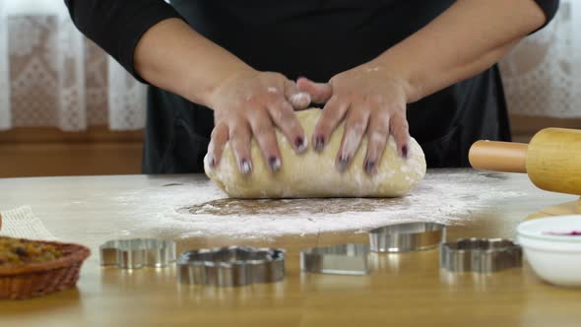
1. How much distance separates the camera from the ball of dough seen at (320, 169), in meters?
1.77
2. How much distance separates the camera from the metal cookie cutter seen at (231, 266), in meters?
1.25
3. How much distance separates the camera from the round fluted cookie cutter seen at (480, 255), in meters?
1.27
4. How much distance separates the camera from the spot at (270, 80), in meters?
1.85
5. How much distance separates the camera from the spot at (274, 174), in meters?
1.77
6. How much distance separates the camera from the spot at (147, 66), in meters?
2.05
